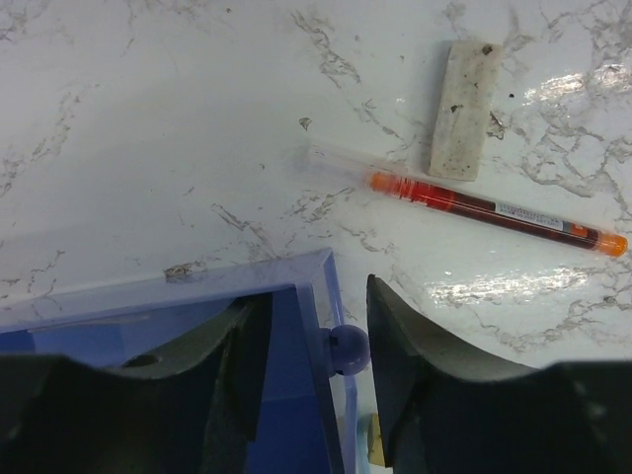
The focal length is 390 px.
**Range to point (11, 177)?**
7.5 inches.

**Range to point (381, 284)?**
5.2 inches.

**Range to point (297, 325)?**
7.3 inches.

**Range to point (173, 217)?**
7.4 inches.

**Range to point (148, 136)?**
7.1 inches.

**Range to point (158, 169)?**
7.2 inches.

